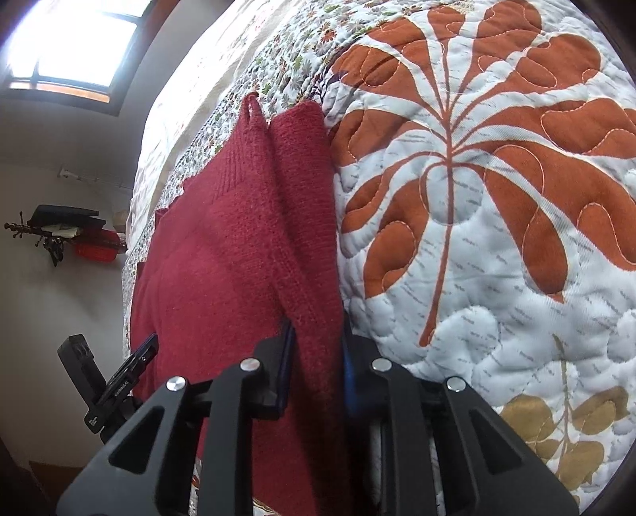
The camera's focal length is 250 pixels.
**What is the depth value of the surface at 216,109 in millimeters? Just the number.**
276

**Is the surface at 299,95 in excess of 200 mm from the lens?**
no

**In terms of distance from the camera, does the surface at 125,242 exceed the surface at 202,161?**
yes

**What's the range from the camera to the surface at 250,74 in millimeters? Just the number.**
218

**Could you estimate how far the surface at 168,368 is from the camera in millimeters? Just the number.**
210

